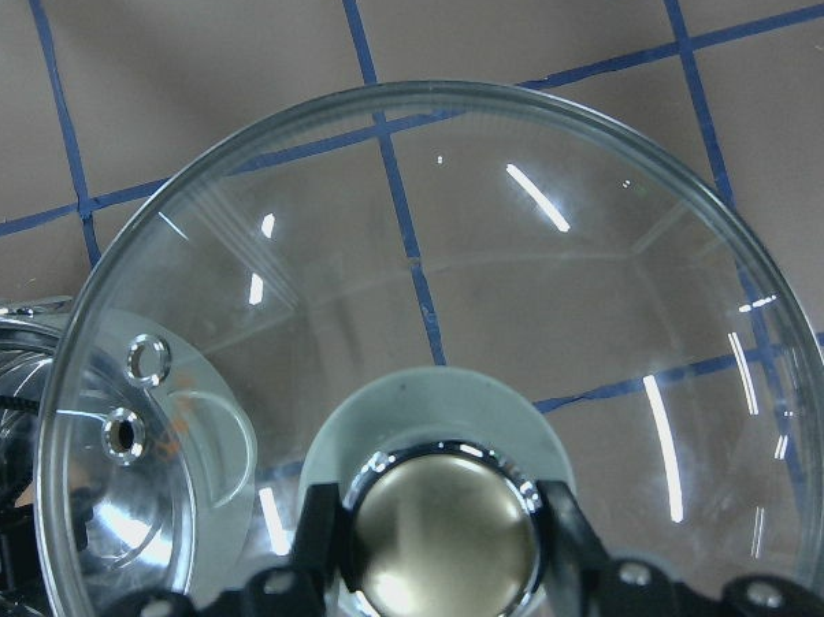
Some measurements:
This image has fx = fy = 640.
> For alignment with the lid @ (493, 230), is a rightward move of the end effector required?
yes
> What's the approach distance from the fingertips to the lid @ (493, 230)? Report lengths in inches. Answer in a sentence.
Looking down the gripper's axis, the fingertips are behind the lid @ (493, 230) by 12.8 inches.
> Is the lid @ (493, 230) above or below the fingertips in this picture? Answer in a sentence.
The lid @ (493, 230) appears above the fingertips in the picture.
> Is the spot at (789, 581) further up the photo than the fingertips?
No.
